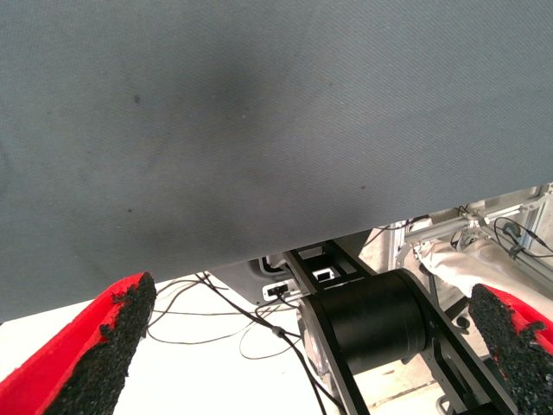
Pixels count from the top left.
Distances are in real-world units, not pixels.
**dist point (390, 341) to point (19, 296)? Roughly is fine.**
0.42 meters

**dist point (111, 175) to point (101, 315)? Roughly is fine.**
0.07 meters

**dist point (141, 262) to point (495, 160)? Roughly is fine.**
0.19 meters

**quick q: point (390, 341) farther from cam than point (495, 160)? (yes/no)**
Yes

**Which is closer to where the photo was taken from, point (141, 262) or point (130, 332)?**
Point (130, 332)

